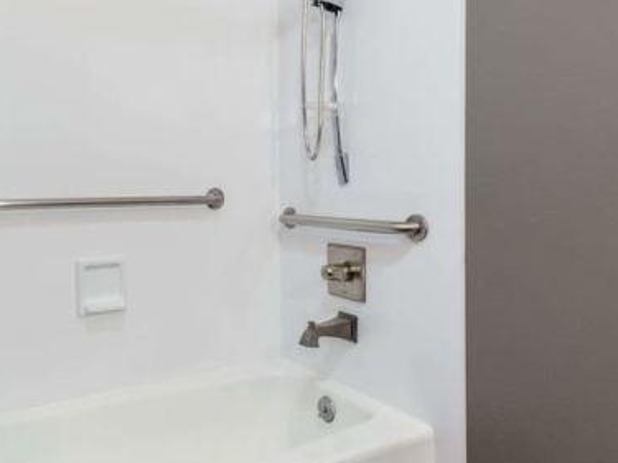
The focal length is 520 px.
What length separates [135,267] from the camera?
1462 mm

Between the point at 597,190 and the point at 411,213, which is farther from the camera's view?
the point at 411,213

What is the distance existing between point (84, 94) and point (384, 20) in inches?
32.6

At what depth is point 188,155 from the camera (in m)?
1.54

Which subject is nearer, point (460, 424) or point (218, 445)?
point (460, 424)

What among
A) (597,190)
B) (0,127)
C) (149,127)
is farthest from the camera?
(149,127)

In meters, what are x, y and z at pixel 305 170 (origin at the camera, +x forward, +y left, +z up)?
(1.63, 0.02, 0.20)

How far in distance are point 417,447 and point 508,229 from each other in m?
0.54

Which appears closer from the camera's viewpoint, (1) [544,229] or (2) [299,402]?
(1) [544,229]

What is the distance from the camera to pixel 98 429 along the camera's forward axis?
53.8 inches

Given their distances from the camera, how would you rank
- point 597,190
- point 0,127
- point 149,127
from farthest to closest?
point 149,127 → point 0,127 → point 597,190

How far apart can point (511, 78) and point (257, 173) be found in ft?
2.74

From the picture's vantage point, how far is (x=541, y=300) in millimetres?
1105

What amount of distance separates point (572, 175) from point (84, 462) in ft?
4.36

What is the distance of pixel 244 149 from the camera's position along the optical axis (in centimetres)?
166

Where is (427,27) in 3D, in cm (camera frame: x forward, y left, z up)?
(126, -27, 49)

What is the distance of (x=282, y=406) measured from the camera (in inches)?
64.2

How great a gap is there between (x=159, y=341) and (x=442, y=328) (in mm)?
795

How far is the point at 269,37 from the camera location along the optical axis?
5.54 feet

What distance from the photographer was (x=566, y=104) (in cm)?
104

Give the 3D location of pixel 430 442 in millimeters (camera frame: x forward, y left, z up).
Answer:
(1313, -269, -486)

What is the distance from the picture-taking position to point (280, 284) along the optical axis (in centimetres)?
178

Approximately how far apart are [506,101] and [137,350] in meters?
1.15
